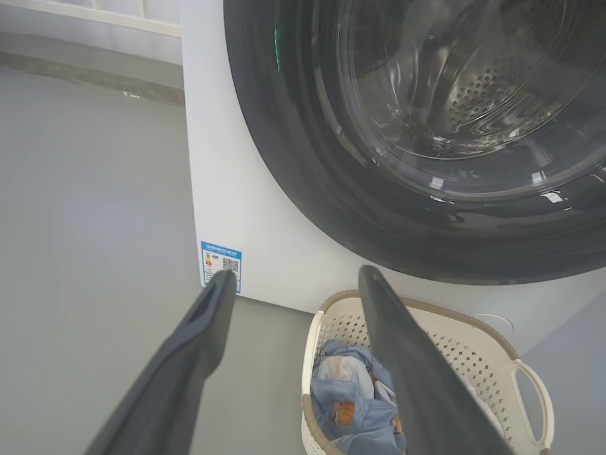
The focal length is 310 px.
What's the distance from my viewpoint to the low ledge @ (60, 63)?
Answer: 999 millimeters, roughly.
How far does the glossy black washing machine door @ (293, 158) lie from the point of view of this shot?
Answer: Roughly 326 millimeters.
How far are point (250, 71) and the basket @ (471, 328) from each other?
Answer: 449 millimeters
